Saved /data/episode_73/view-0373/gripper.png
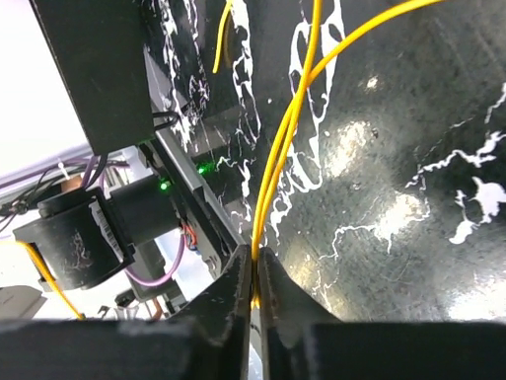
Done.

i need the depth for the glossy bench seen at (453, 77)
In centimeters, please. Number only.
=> 9.2
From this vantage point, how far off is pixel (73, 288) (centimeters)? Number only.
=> 34.4
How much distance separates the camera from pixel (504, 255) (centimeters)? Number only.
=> 9.9
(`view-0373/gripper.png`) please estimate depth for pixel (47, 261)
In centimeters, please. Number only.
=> 34.1
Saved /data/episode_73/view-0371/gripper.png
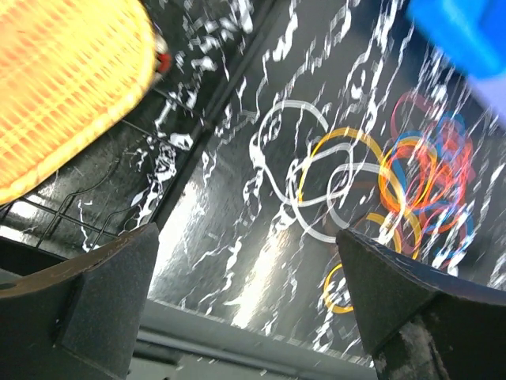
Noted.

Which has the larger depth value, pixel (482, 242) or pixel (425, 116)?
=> pixel (482, 242)
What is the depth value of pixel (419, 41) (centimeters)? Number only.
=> 40.3
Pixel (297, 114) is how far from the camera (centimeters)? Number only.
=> 34.0
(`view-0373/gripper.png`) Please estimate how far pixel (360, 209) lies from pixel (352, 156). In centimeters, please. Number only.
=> 2.2
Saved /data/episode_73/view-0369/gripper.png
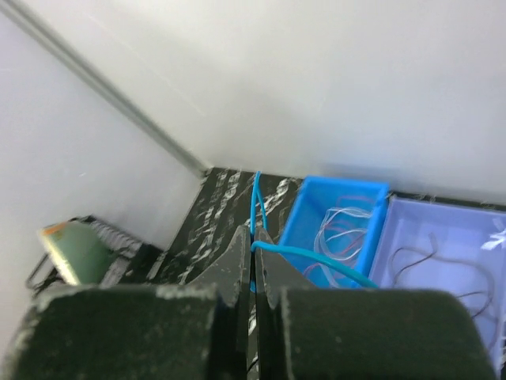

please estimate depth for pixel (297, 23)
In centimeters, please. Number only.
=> 35.3
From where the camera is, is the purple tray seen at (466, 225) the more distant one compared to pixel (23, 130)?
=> Nope.
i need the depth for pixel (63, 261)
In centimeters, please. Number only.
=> 51.5
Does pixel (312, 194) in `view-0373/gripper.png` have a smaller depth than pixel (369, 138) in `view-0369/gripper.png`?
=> Yep.
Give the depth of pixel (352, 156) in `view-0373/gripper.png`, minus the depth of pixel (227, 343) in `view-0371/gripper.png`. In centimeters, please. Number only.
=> -20.3
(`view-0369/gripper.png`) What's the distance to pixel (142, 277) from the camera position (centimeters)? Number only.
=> 81.6
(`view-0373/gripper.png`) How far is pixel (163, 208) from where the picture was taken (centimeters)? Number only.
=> 38.5
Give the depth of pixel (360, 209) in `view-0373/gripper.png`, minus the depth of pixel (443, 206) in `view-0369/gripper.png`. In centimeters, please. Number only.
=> -32.6
